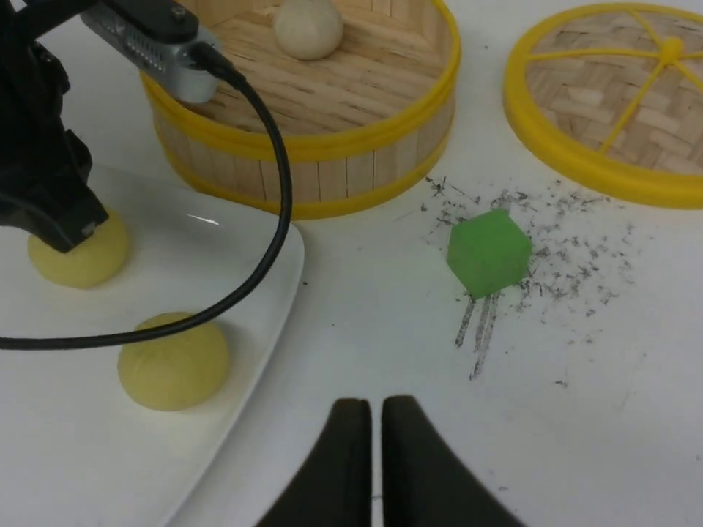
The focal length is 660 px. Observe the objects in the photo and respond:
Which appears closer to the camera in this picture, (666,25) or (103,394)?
(103,394)

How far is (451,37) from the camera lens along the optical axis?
470 millimetres

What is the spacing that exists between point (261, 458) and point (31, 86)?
0.202 metres

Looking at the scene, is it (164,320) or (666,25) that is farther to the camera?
(666,25)

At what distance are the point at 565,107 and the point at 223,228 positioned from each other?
0.257 m

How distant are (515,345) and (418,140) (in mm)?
147

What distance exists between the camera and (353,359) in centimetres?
37.6

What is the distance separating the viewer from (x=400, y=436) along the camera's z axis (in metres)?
0.098

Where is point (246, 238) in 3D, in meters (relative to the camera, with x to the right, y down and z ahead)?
(-0.066, -0.016, 0.420)

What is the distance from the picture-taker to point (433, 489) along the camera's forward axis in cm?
8.3

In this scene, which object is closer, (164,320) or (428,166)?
(164,320)

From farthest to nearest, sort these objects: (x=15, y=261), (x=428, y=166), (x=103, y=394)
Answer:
(x=428, y=166), (x=15, y=261), (x=103, y=394)

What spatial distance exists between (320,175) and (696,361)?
242mm

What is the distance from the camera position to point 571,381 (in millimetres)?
365

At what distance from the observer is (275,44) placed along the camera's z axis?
0.522 meters

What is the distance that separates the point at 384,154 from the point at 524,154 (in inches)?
4.85

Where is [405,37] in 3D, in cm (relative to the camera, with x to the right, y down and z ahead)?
(4.2, -17.7, 52.6)

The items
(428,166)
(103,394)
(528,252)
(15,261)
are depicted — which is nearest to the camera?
(103,394)

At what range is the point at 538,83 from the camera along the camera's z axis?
500 millimetres

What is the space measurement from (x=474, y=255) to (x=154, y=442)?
0.201 m

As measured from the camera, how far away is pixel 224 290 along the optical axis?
401mm

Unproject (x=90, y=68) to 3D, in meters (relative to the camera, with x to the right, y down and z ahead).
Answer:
(-0.216, -0.162, 0.555)

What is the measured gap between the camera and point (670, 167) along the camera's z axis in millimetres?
444
